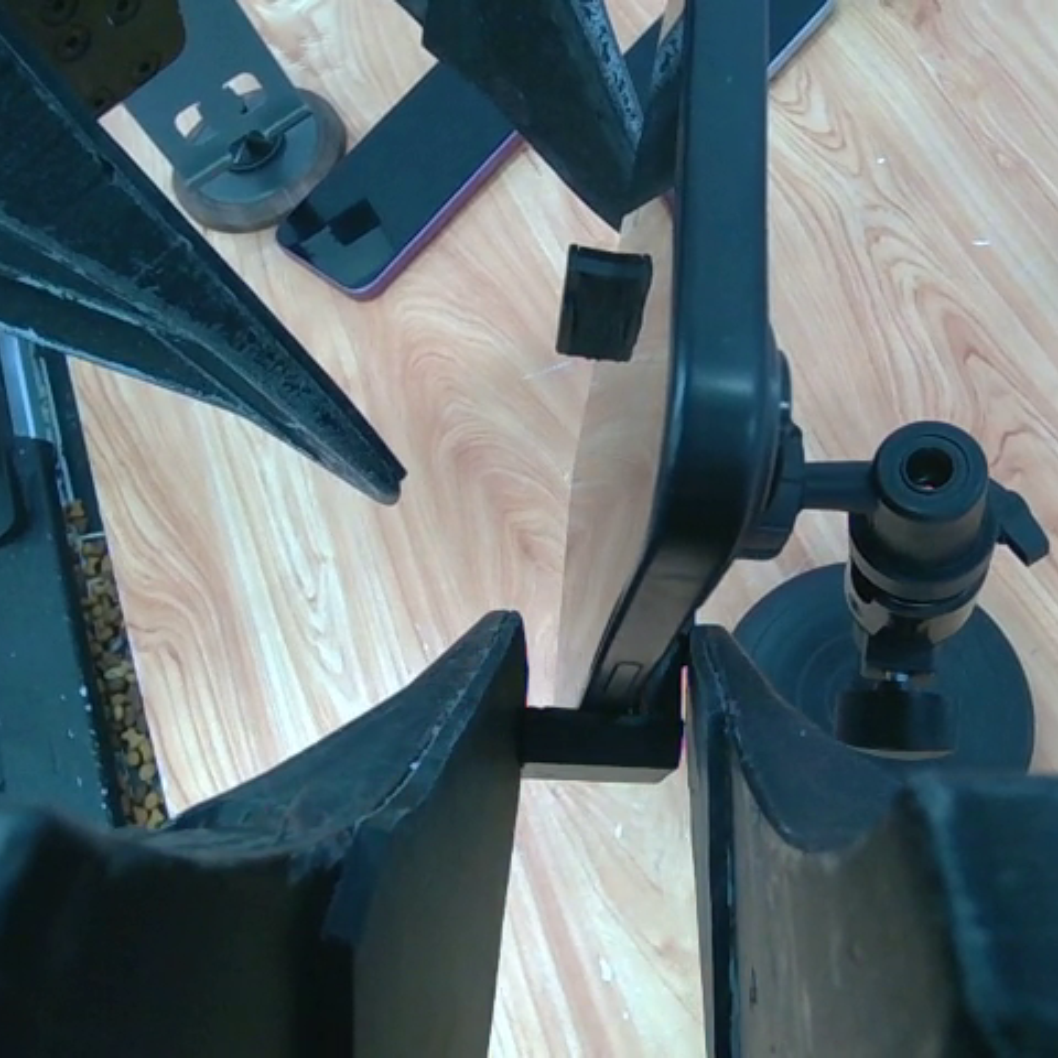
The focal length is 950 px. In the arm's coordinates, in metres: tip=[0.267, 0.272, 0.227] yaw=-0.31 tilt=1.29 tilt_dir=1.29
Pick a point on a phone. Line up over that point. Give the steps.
Phone: at (402, 181)
Where the gripper would land: (692, 809)
Offset right in the picture ≈ -0.135 m
Offset up in the picture ≈ 0.300 m
Picture right, in the arm's axes = (cos(yaw), sin(yaw)) = (cos(-0.31), sin(-0.31)) = (0.952, -0.305)
Picture up, in the arm's axes = (-sin(yaw), cos(yaw)) = (0.305, 0.952)
Move = offset right * picture right + offset up * picture up = -0.135 * (0.952, -0.305) + 0.300 * (0.305, 0.952) = (-0.037, 0.327) m
New position = tip + move = (0.267, 0.272) + (-0.037, 0.327) = (0.230, 0.599) m
Distance to move = sqrt((-0.037)^2 + 0.327^2) = 0.329 m
Lined up already (within 0.02 m)? 0.329 >= 0.02, so no
